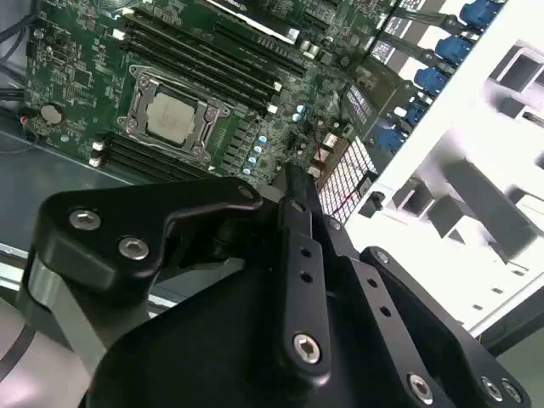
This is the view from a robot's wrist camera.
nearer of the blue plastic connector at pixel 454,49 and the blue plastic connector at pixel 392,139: blue plastic connector at pixel 454,49
